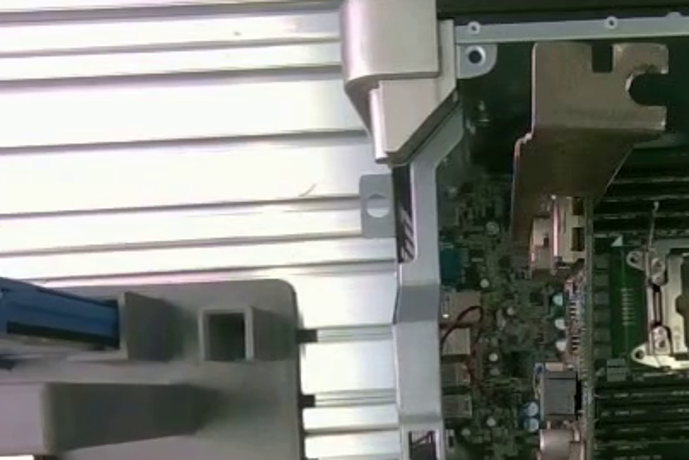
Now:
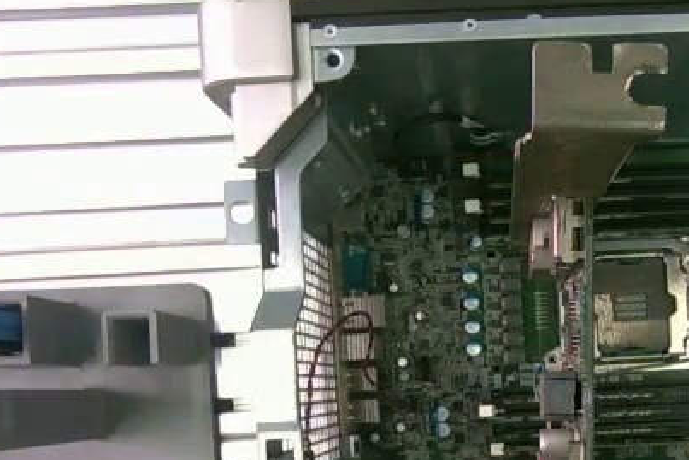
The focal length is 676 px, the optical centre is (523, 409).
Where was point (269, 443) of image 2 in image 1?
[411, 435]
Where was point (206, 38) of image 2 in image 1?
[349, 34]
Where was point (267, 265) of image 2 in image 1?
[401, 259]
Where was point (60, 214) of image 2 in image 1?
[147, 211]
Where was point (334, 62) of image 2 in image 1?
[476, 58]
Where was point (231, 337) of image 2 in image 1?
[314, 333]
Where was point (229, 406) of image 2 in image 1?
[312, 401]
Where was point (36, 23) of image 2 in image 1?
[127, 23]
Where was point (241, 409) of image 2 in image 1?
[326, 404]
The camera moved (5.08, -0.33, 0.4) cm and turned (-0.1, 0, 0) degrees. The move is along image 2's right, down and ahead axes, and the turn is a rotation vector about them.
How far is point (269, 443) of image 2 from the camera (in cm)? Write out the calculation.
In image 1: (411, 435)
Lens distortion: small
Without the rotation = (411, 435) rotated by (0.1, 0, 0) degrees = (411, 434)
Parallax in x = 411 - 269 = 142 px
Pixels from centre = 411 - 523 = -112 px
Depth = (focal length * move right - pixels from centre * move ahead) / parallax = (676 * 5.08 - (-112) * 0.4) / 142 = (3434.08 - (-44.8)) / 142 = 3478.88 / 142 = 24.5 cm
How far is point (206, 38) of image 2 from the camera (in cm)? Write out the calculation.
In image 1: (349, 34)
Lens distortion: small
Without the rotation = (349, 34) rotated by (0.1, 0, 0) degrees = (349, 32)
Parallax in x = 349 - 206 = 143 px
Pixels from centre = 349 - 523 = -174 px
Depth = (focal length * move right - pixels from centre * move ahead) / parallax = (676 * 5.08 - (-174) * 0.4) / 143 = (3434.08 - (-69.6)) / 143 = 3503.68 / 143 = 24.5 cm
